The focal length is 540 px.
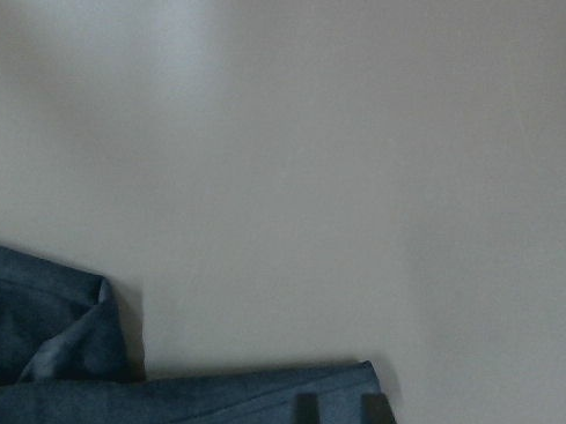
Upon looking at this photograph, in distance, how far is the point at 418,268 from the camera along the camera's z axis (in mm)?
254

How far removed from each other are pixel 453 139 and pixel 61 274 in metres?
0.209

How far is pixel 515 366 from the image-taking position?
240mm

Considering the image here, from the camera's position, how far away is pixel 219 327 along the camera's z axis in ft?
0.832

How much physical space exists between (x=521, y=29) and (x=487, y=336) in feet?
0.556

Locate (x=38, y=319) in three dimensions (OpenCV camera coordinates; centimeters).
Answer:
(-12.3, 5.4, 27.1)

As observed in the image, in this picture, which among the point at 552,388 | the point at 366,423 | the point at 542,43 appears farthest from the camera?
the point at 542,43

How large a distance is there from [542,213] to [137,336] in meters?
0.206

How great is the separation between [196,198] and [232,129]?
0.042 meters

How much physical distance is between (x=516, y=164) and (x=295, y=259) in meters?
0.121

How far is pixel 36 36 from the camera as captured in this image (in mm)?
327

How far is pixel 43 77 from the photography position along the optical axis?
31.2 cm

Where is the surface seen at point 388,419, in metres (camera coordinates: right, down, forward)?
(0.027, 0.053, 0.134)

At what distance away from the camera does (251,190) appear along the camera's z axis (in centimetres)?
27.1

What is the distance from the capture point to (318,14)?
12.18 inches

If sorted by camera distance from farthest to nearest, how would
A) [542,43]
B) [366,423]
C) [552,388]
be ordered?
[542,43]
[552,388]
[366,423]

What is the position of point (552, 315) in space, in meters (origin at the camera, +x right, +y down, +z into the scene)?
(0.126, 0.049, 0.246)

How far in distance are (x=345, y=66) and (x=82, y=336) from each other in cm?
19.4

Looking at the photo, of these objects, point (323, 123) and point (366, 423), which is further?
point (323, 123)

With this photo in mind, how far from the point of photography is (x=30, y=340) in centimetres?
27.0

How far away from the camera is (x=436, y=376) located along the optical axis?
241 millimetres

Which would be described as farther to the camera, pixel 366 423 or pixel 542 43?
pixel 542 43
